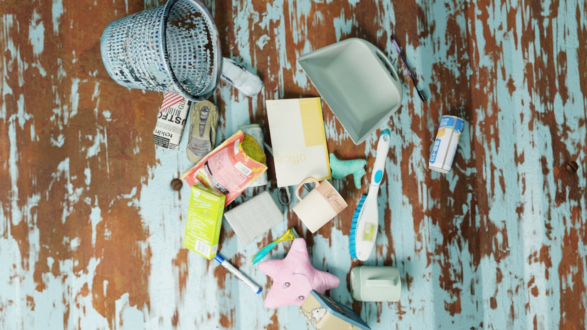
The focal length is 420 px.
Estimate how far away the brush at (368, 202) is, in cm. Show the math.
Opposite edges: (386, 129), (358, 259)
Actual size across the view ≈ 31.5 cm
Size in pixels = √((386 − 358)² + (259 − 129)²) = 133 px
Depth = focal length × actual size / size in pixels = 420 × 31.5 / 133 = 99.5 cm
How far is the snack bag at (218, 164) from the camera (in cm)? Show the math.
Opposite edges: (185, 181), (243, 133)
Actual size across the view ≈ 17.4 cm
Size in pixels = √((243 − 185)² + (181 − 133)²) = 75 px
Depth = focal length × actual size / size in pixels = 420 × 17.4 / 75 = 97.4 cm
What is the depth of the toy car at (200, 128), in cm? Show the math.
Opposite edges: (202, 101), (196, 163)
Actual size across the view ≈ 15.1 cm
Size in pixels = √((202 − 196)² + (163 − 101)²) = 62 px
Depth = focal length × actual size / size in pixels = 420 × 15.1 / 62 = 102.3 cm
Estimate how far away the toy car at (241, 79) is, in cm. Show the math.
Opposite edges: (221, 66), (260, 91)
Actual size across the view ≈ 11.1 cm
Size in pixels = √((260 − 221)² + (91 − 66)²) = 46 px
Depth = focal length × actual size / size in pixels = 420 × 11.1 / 46 = 101.3 cm
